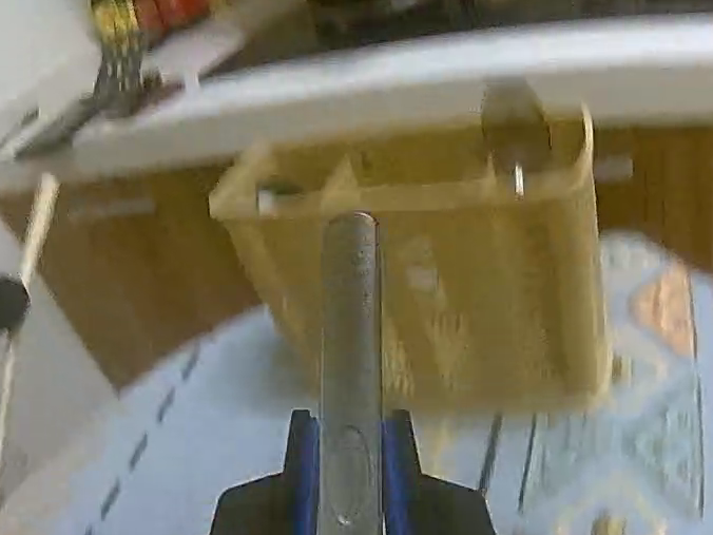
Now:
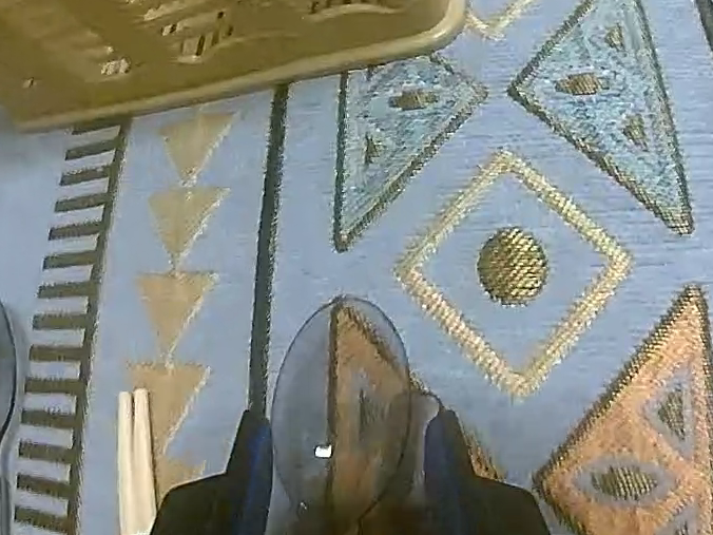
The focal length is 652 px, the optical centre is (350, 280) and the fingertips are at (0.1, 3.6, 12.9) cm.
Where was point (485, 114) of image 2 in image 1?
[607, 454]
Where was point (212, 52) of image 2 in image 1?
[468, 388]
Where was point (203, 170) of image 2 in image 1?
[440, 456]
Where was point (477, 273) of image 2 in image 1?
[590, 534]
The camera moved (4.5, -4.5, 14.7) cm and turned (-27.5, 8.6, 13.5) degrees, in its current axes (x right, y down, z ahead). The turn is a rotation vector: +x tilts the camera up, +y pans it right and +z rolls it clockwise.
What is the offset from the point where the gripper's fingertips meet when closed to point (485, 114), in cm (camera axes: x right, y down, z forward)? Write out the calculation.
Same point in image 1: (607, 454)
Lens distortion: too large to triangulate
Estimated depth ≈ 16.7 cm
Right of the camera ≈ 3.6 cm
Down from the camera ≈ -4.4 cm
Offset = (right, down, depth) - fingertips = (3.6, -4.4, 16.7) - (0.1, 3.6, 12.9) = (3.5, -8.0, 3.8) cm
Would closing now pinch that exact spot? no
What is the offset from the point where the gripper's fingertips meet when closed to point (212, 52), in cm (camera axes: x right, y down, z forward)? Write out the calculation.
Same point in image 1: (468, 388)
Lens distortion: too large to triangulate
Estimated depth ≈ 18.4 cm
Right of the camera ≈ -4.1 cm
Down from the camera ≈ -6.8 cm
Offset = (right, down, depth) - fingertips = (-4.1, -6.8, 18.4) - (0.1, 3.6, 12.9) = (-4.2, -10.4, 5.5) cm
Would closing now pinch that exact spot? no
